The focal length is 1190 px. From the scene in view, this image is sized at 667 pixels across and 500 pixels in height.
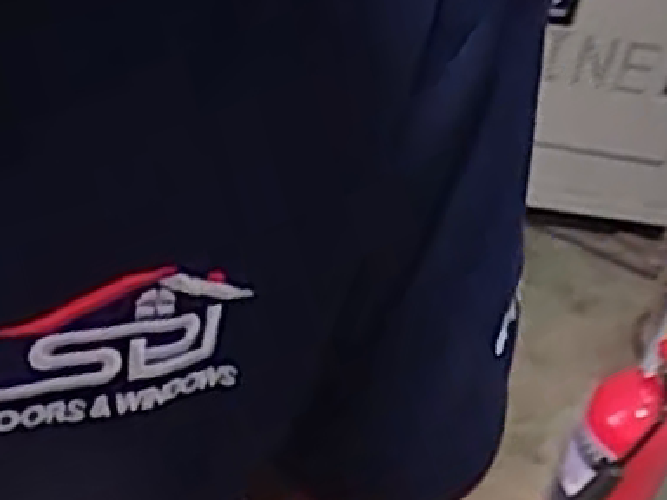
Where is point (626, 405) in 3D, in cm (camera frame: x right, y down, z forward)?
(36.8, 19.6, 149.8)

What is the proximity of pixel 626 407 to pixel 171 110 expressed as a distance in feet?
4.366

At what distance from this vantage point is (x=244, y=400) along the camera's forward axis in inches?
11.83

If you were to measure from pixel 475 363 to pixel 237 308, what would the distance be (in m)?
0.120

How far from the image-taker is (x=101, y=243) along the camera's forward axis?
0.818 ft

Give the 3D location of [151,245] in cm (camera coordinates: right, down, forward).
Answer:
(-3.9, -0.1, 25.5)

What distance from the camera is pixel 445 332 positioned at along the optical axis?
348 mm

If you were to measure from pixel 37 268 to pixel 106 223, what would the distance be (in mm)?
17

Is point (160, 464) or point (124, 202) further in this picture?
point (160, 464)

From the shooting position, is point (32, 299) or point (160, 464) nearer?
point (32, 299)

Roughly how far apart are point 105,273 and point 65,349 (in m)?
0.020

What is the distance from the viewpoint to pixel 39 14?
0.225 m

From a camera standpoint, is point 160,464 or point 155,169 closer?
point 155,169

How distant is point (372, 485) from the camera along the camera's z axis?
37.9 cm

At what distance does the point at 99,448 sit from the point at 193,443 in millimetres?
30

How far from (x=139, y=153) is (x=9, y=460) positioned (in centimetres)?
7.8

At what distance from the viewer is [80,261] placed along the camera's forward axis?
248 millimetres

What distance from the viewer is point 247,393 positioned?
11.77 inches

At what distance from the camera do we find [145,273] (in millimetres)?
257

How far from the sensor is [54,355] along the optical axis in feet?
0.842

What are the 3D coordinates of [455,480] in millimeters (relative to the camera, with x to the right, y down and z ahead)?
(42, 79, 409)
